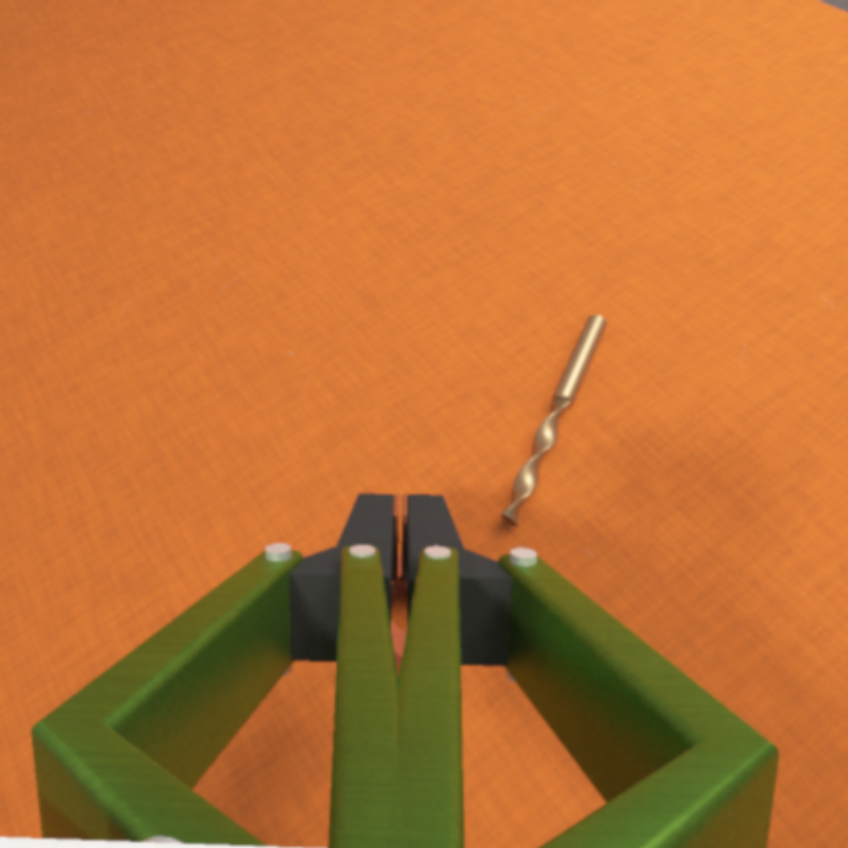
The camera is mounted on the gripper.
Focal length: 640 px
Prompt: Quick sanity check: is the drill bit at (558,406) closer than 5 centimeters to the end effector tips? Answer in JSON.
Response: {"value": false}

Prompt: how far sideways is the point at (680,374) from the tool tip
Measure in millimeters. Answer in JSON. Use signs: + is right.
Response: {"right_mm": 107}

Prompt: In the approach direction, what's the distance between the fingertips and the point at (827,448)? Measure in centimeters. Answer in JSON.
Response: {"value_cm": 7.2}

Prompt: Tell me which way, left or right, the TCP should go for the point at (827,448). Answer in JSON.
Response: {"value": "right"}

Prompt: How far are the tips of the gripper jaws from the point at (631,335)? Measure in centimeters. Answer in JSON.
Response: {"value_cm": 15.0}

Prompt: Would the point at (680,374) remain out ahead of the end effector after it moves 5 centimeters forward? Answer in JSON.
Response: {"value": true}

